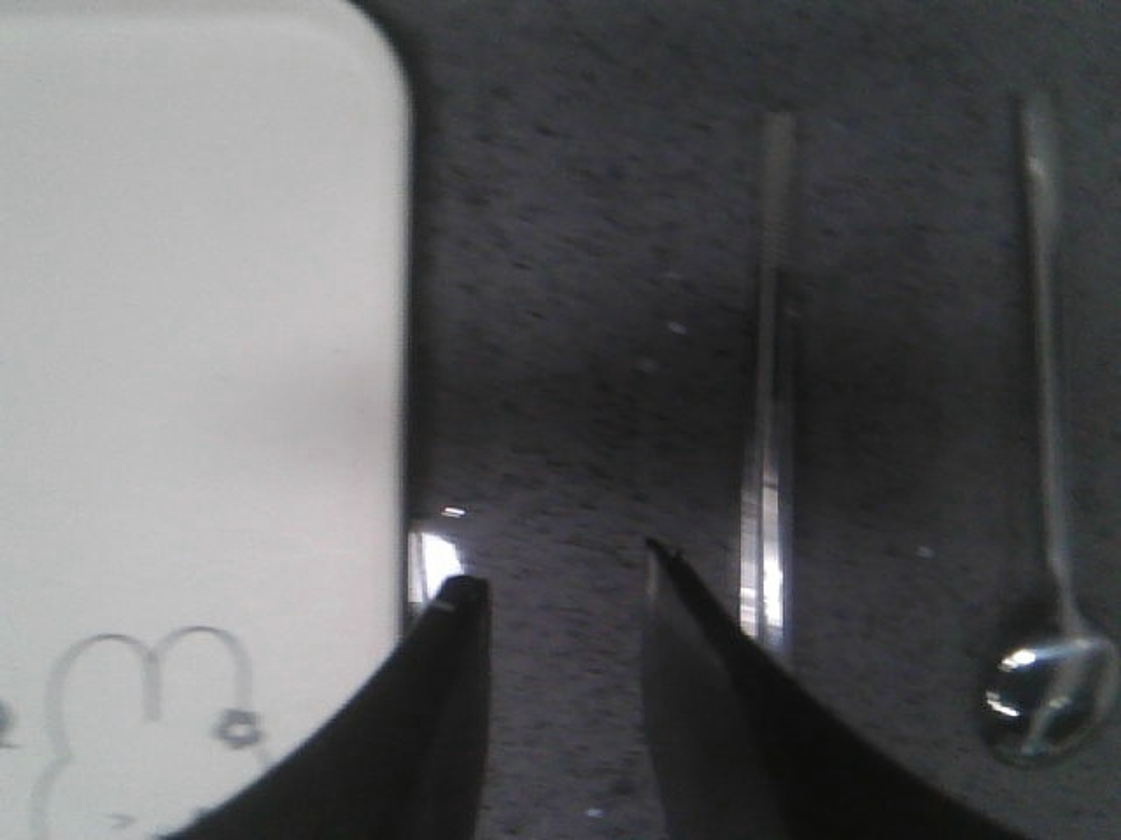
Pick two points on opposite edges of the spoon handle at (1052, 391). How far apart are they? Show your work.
Real span ≈ 13.9 cm
Opposite edges: (1037, 93), (1064, 621)
Span in pixels = sqrt((1064 - 1037)^2 + (621 - 93)^2) = 529 px
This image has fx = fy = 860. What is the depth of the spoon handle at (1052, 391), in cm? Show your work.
Depth = focal length * real span / span in pixels = 860 * 13.9 / 529 = 22.6 cm
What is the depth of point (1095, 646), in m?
0.23
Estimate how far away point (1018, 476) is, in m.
0.23
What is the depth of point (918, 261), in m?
0.23
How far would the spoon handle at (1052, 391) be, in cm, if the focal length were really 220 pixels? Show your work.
Depth = focal length * real span / span in pixels = 220 * 13.9 / 529 = 5.8 cm
